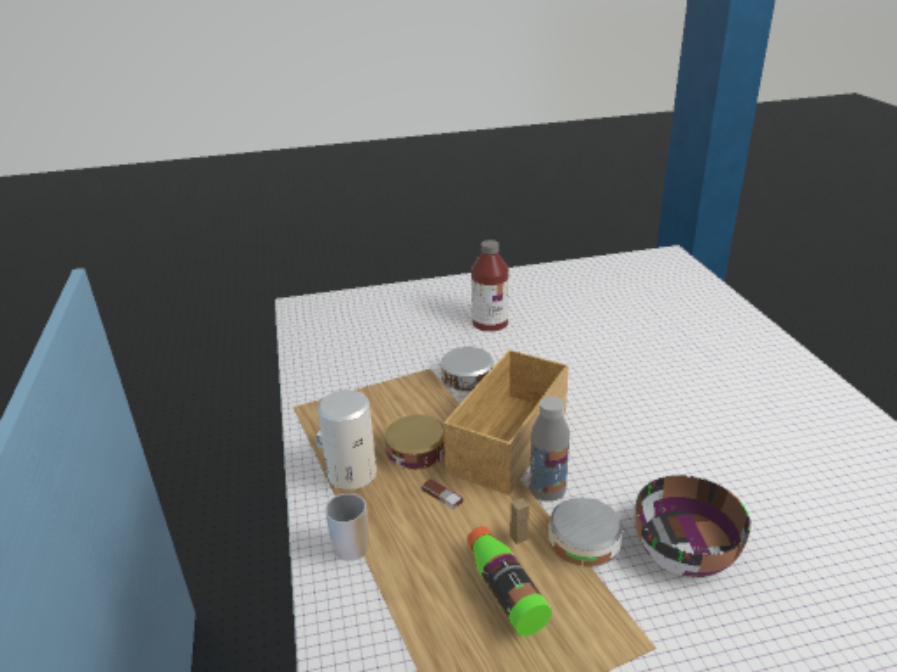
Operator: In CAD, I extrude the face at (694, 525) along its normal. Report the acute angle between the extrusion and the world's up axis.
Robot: 0°.
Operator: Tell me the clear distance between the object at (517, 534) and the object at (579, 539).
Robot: 2.5 cm.
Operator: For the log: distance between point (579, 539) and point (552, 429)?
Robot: 13.2 cm.
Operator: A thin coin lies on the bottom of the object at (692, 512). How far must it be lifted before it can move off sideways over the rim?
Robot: 4.8 cm.
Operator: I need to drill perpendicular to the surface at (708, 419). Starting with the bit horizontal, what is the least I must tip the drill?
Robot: 90°.
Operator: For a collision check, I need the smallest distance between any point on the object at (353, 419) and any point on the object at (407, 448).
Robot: 2.2 cm.
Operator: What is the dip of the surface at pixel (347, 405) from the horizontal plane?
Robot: 1°.
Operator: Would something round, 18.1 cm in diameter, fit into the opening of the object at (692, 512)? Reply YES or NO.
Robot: NO.
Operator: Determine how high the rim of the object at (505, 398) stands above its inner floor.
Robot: 8.3 cm.
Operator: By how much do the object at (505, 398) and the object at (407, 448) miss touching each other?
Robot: 1.6 cm.
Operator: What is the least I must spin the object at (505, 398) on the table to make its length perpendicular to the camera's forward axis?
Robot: 61°.
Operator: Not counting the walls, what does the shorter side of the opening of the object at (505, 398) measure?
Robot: 8.9 cm.
